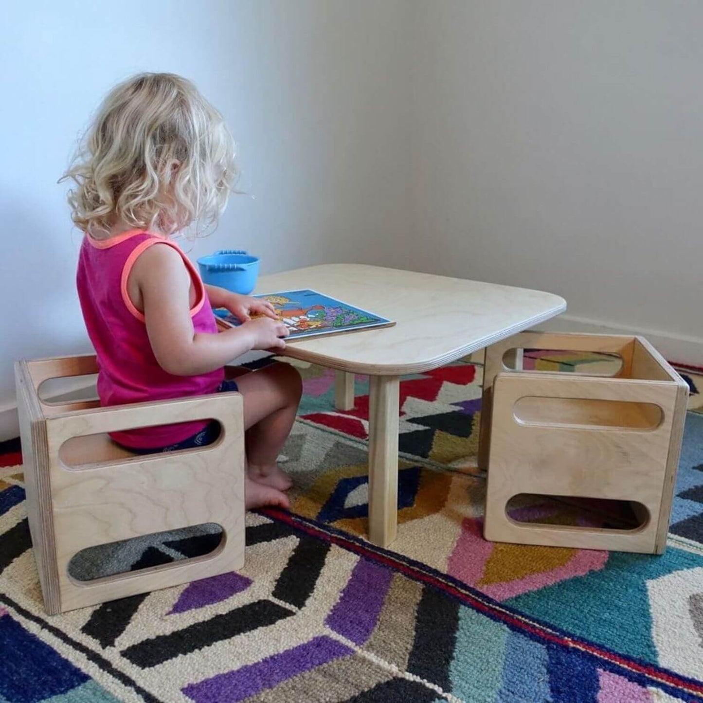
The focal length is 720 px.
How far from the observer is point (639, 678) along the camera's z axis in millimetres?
822

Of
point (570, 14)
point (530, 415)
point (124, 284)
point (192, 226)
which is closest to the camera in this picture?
point (124, 284)

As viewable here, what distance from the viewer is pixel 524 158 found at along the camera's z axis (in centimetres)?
209

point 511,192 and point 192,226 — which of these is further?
point 511,192

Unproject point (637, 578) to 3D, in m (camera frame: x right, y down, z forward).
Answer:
(0.40, 0.32, 1.01)

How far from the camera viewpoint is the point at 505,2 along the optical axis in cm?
203

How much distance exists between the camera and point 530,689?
2.63 ft

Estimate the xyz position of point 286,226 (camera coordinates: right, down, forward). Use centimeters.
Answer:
(-17, -33, 192)

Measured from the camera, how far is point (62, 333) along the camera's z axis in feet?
4.83

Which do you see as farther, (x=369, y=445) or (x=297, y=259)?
(x=297, y=259)

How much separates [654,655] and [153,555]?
0.68 meters

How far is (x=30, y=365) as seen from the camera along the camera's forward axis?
3.51 ft

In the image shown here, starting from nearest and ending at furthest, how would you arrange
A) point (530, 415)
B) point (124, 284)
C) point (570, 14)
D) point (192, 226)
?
point (124, 284), point (530, 415), point (192, 226), point (570, 14)

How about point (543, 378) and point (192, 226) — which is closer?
point (543, 378)

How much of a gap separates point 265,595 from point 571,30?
5.54ft

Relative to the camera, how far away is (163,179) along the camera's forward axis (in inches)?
36.7

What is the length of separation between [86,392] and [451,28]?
149 centimetres

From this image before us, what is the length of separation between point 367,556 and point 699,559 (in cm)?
49

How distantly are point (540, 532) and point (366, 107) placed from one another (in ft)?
4.71

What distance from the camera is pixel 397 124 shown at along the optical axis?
224 centimetres

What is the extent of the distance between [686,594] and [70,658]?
2.59ft

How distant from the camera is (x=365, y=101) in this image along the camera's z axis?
6.86 ft

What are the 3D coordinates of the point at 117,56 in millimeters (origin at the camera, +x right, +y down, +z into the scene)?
(-470, -591, 1443)
